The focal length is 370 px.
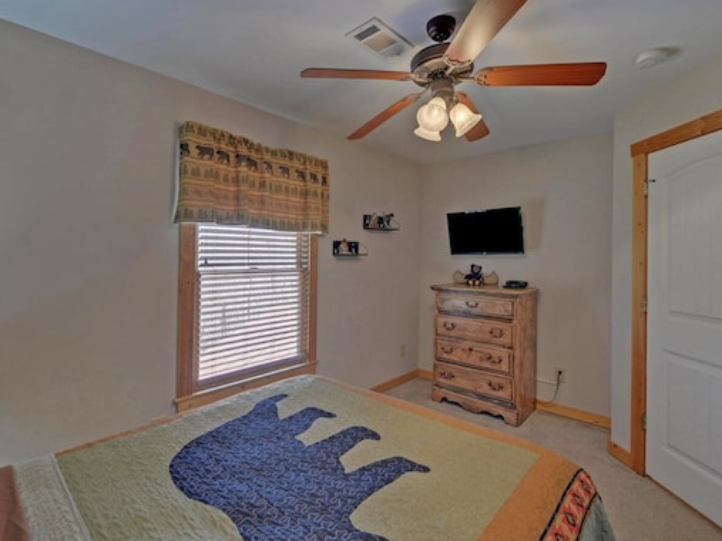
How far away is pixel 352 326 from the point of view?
348cm

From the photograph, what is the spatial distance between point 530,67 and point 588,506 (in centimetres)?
163

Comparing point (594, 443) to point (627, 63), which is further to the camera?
point (594, 443)

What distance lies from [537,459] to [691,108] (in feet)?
7.32

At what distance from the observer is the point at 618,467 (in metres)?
2.52

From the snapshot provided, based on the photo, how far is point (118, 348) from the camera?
82.2 inches

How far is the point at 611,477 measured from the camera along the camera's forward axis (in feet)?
7.92

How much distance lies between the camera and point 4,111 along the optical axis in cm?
173

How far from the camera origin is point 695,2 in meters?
1.56

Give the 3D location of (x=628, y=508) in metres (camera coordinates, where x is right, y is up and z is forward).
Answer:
(1.54, -1.37, 2.12)

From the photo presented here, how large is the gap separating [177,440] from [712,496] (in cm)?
273

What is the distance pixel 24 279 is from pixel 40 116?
0.81 metres

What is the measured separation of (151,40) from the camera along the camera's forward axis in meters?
1.89

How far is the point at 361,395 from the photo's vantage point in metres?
1.88

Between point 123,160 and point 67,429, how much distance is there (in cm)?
146

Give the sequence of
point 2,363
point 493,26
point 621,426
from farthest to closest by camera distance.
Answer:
point 621,426
point 2,363
point 493,26

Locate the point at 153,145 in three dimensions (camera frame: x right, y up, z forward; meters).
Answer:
(-1.24, 0.75, 2.20)

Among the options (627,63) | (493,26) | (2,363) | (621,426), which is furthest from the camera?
(621,426)

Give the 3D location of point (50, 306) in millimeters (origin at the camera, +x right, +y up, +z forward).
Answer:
(-1559, -181, 1860)

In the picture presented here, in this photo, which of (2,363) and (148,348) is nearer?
(2,363)

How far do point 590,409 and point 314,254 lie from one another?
276 cm

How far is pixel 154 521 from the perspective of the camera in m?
1.00

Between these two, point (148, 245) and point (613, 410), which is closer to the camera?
point (148, 245)
